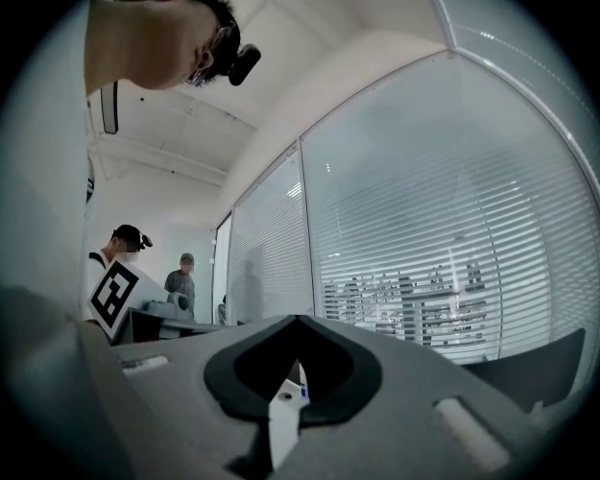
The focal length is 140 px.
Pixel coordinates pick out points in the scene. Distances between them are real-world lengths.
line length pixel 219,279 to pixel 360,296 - 2.02 m
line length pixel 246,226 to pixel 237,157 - 1.71 m
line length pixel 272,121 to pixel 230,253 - 1.70 m
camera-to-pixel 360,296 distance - 0.52 m
